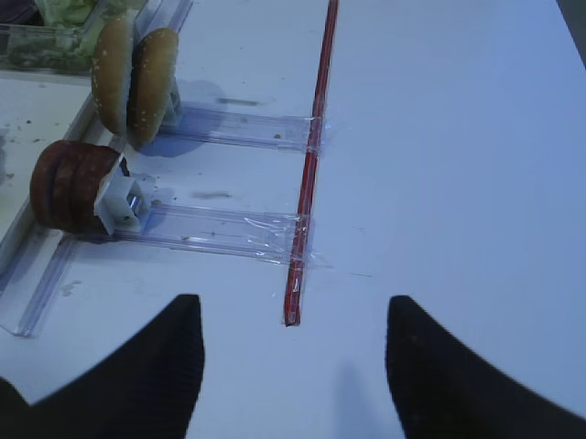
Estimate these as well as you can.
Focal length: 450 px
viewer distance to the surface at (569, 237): 34.0 cm.
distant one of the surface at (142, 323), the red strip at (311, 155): The red strip at (311, 155).
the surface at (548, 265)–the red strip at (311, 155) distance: 19.8 cm.
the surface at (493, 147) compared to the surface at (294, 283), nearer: The surface at (294, 283).
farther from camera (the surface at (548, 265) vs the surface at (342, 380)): The surface at (548, 265).
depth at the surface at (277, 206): 35.2 cm.
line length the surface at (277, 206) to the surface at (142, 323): 12.9 cm.
